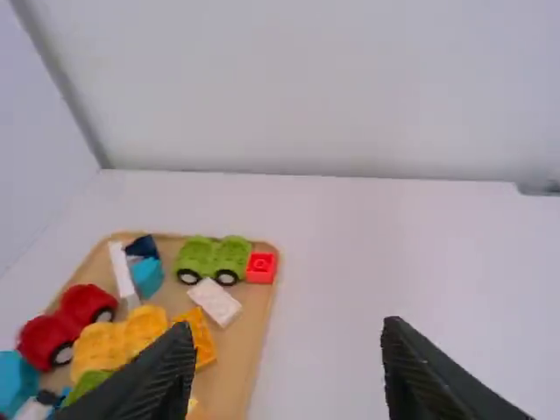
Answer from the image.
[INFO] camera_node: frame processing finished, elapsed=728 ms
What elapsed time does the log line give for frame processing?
The log line gives an elapsed time of 728 ms.
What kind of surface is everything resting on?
A plain white tabletop.
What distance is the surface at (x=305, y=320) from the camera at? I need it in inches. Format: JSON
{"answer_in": 14.9}
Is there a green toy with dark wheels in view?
Yes, there is a green toy with dark wheels.
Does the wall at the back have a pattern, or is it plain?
The wall at the back is plain, with no visible pattern.
